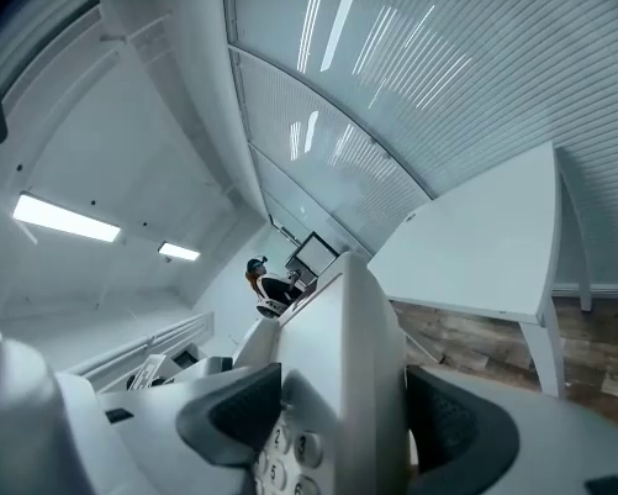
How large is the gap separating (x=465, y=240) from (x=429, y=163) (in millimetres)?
534

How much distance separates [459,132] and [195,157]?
3459 millimetres

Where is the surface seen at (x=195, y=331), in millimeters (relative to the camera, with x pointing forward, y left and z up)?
(3769, 2657, -1826)

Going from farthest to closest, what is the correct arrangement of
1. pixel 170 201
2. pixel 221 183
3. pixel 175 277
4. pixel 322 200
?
pixel 175 277
pixel 221 183
pixel 170 201
pixel 322 200

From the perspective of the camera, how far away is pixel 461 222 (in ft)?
1.418

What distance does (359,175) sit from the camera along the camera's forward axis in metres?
1.145

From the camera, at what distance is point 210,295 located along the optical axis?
4.475 meters

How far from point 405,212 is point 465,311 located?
94.4 cm

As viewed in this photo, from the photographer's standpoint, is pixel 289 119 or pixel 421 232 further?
pixel 289 119

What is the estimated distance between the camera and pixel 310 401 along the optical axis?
67 millimetres

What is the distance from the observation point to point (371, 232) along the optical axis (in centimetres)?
157.3

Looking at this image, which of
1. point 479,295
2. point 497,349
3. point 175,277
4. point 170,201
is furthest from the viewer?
point 175,277

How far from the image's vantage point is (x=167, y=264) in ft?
12.480

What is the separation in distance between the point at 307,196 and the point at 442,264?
1751mm

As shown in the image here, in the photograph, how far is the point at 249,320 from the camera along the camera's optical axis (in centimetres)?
433.9

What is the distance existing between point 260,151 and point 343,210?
1.152 m

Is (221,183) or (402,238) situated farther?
(221,183)

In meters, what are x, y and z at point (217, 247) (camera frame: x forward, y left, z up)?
(4.678, 2.347, 0.033)

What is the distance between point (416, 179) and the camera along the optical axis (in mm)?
833

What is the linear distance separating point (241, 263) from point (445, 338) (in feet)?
14.791

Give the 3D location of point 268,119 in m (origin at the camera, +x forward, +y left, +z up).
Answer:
(1.396, 0.352, 1.040)

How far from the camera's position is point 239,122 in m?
1.685

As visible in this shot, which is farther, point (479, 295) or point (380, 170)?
point (380, 170)
